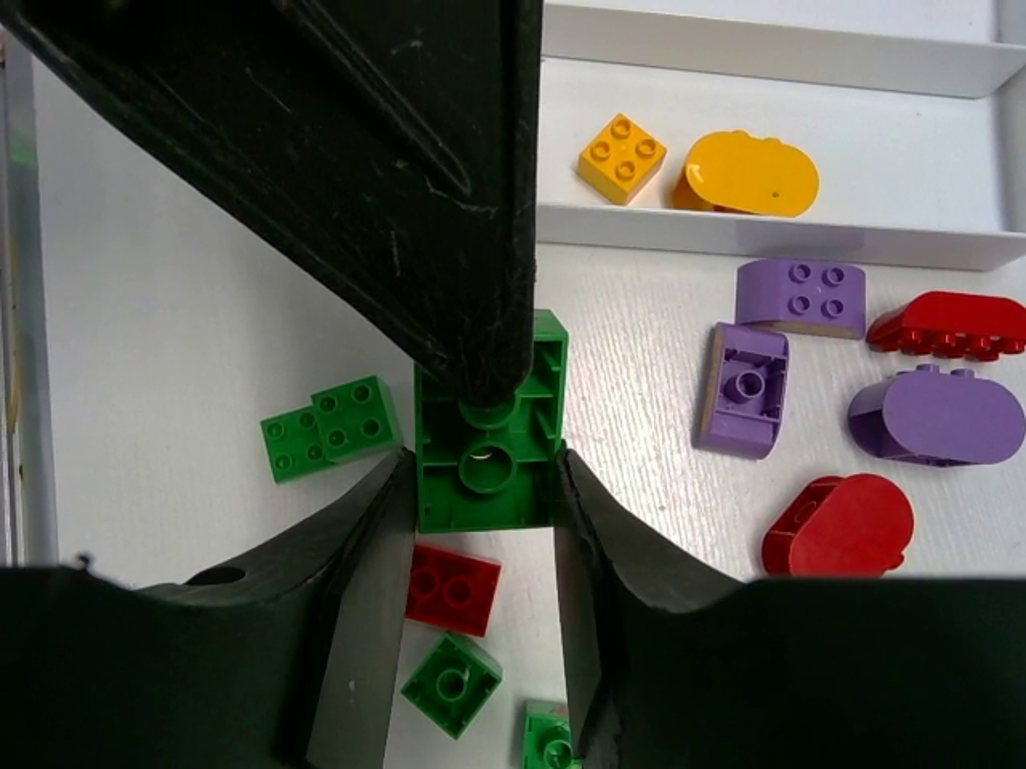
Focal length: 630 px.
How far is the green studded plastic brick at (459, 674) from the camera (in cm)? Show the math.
Real span ≈ 3.5 cm
Opposite edges: (428, 716), (479, 648)
Span in pixels = √((479 - 428)² + (716 - 648)²) = 85 px
Distance from the camera = focal length × real span / span in pixels = 630 × 3.5 / 85 = 25.9 cm
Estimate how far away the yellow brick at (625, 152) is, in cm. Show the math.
Real span ≈ 3.6 cm
Opposite edges: (596, 189), (644, 131)
Span in pixels = √((644 - 596)² + (189 - 131)²) = 75 px
Distance from the camera = focal length × real span / span in pixels = 630 × 3.6 / 75 = 30.2 cm
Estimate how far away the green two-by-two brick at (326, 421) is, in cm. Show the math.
Real span ≈ 3.2 cm
Opposite edges: (318, 392), (339, 461)
Span in pixels = √((339 - 318)² + (461 - 392)²) = 72 px
Distance from the camera = focal length × real span / span in pixels = 630 × 3.2 / 72 = 28.0 cm
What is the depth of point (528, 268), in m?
0.097
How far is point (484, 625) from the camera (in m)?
0.271
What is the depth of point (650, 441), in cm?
30.8
